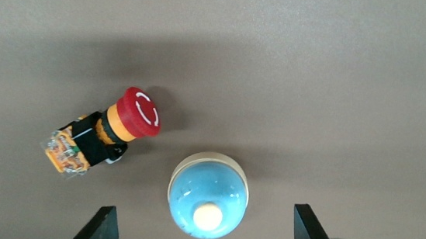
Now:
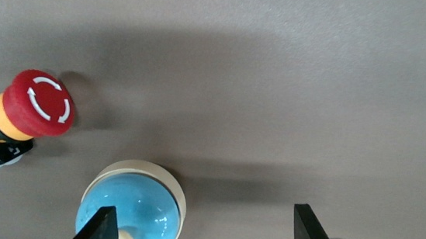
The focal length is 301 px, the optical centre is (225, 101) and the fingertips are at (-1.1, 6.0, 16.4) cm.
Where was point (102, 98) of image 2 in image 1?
[179, 104]
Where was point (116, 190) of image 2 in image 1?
[197, 176]
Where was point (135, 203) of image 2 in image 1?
[213, 184]
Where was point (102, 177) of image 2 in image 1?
[184, 167]
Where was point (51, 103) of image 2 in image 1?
[148, 111]
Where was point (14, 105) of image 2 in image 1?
[129, 115]
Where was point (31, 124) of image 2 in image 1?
[141, 128]
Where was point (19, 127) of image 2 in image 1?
[130, 131]
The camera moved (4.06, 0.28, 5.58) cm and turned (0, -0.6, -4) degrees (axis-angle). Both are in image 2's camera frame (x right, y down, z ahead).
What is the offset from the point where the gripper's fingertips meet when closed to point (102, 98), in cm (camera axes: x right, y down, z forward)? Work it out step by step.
Same point in image 1: (179, 104)
Lens distortion: small
With the camera's turn undone = (179, 104) rotated by (0, 0.6, 4) degrees = (182, 101)
Disparity in x = 182 - 102 = 80 px
Pixels from centre = 182 - 225 = -43 px
Depth = (focal length × move right - pixels from centre × move ahead) / disparity = (301 × 4.06 - (-43) × 5.58) / 80 = (1222.06 - (-239.94)) / 80 = 1462 / 80 = 18.3 cm
Right of the camera = (x - centre x) × depth / focal length = (102 - 225) × 18.3 / 301 = -7.5 cm
Down from the camera = (y - centre y) × depth / focal length = (98 - 101) × 18.3 / 301 = -0.2 cm
Offset = (right, down, depth) - fingertips = (-7.5, -0.2, 18.3) - (-1.1, 6.0, 16.4) = (-6.4, -6.2, 1.9) cm
Is that point where the fingertips would close? no
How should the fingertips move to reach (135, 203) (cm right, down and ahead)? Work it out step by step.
Same point in image 1: (213, 184)
Lens distortion: small
With the camera's turn undone = (213, 184) rotated by (0, 0.6, 4) degrees = (210, 183)
Disparity in x = 210 - 135 = 75 px
Pixels from centre = 210 - 225 = -15 px
Depth = (focal length × move right - pixels from centre × move ahead) / disparity = (301 × 4.06 - (-15) × 5.58) / 75 = (1222.06 - (-83.7)) / 75 = 1305.76 / 75 = 17.4 cm
Right of the camera = (x - centre x) × depth / focal length = (135 - 225) × 17.4 / 301 = -5.2 cm
Down from the camera = (y - centre y) × depth / focal length = (203 - 101) × 17.4 / 301 = 5.9 cm
Offset = (right, down, depth) - fingertips = (-5.2, 5.9, 17.4) - (-1.1, 6.0, 16.4) = (-4.1, -0.1, 1.0) cm
Is that point where the fingertips would close? maybe
